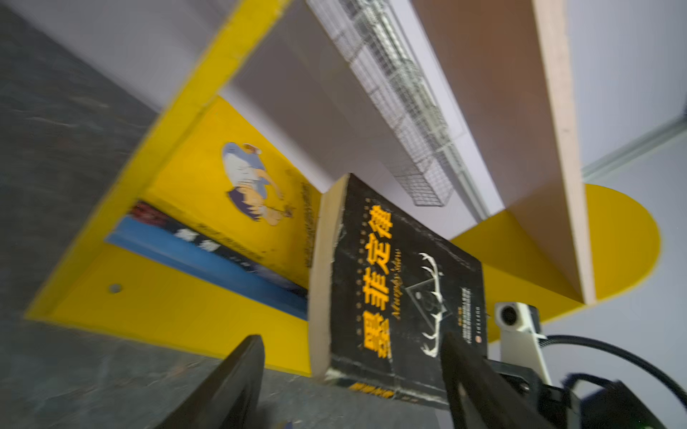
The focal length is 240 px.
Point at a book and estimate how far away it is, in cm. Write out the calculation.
Location: (397, 286)
Opposite edges: (385, 397), (412, 218)
Apparent size = √((412 − 385)² + (397 − 218)²) = 181 px
True size ≈ 14.4 cm
Distance from the camera = focal length × true size ÷ apparent size = 240 × 14.4 ÷ 181 = 19.1 cm
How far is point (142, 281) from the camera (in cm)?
26.8
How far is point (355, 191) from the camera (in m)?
0.206
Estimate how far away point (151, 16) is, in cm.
37.0
